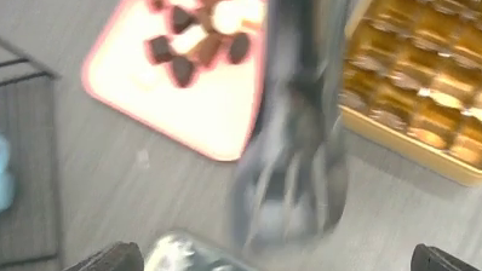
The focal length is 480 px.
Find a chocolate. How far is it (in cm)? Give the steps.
Pixel: (240, 45)
Opposite edges: (235, 63), (243, 32)
Span in the image = √((243 - 235)² + (63 - 32)²) = 32 px
Physical span ≈ 3.5 cm
Distance = focal length × physical span / span in the image = 480 × 3.5 / 32 = 52.5 cm
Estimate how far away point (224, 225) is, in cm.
49.2
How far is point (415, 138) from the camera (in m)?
0.465
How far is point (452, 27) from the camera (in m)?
0.474
